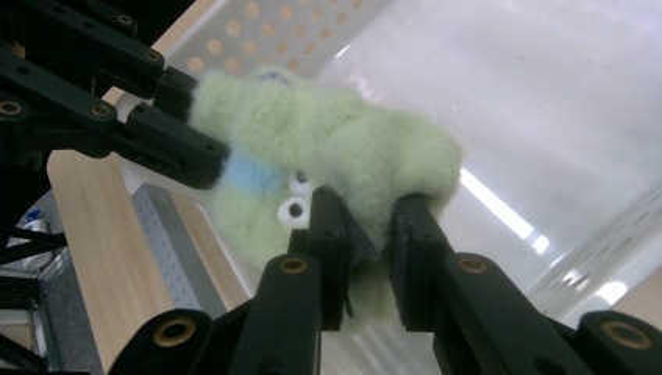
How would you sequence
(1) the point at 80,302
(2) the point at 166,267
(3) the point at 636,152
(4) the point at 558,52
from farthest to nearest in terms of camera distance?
(1) the point at 80,302, (4) the point at 558,52, (3) the point at 636,152, (2) the point at 166,267

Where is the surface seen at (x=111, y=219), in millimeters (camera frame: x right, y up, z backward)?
(-184, -27, -284)

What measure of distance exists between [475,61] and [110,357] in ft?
1.019

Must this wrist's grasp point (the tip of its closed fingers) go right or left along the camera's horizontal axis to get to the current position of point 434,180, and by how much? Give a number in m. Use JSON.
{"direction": "right", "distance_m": 0.019}

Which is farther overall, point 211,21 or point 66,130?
point 211,21

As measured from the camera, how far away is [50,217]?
4.509 ft

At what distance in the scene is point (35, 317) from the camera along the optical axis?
3.945 ft

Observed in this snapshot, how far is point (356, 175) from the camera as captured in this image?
85 millimetres

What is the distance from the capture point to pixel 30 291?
1227mm

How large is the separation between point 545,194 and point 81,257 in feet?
1.115

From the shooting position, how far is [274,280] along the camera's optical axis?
64mm

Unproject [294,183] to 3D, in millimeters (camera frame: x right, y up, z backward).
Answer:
(-10, 1, -96)

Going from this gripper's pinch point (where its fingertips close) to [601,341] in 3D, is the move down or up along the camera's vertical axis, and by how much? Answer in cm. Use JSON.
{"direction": "down", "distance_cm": 1.7}

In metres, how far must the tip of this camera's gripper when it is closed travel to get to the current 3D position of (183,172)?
0.061

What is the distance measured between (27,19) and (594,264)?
0.213 meters

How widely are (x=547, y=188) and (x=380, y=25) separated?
0.155m

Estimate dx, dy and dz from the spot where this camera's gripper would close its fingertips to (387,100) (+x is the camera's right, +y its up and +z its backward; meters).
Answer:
(0.028, 0.062, -0.105)

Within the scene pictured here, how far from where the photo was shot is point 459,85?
0.663ft

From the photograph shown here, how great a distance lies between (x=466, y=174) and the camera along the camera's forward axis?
184 mm

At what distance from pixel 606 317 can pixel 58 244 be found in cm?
156.7

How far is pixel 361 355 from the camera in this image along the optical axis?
0.172m

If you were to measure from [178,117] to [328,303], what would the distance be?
0.111 meters

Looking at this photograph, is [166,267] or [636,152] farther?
[636,152]

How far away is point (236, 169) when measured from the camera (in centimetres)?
10.4

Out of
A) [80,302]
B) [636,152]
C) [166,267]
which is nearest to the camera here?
[166,267]

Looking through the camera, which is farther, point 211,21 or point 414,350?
point 211,21

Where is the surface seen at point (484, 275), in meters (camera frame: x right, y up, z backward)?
(0.030, -0.017, -0.065)
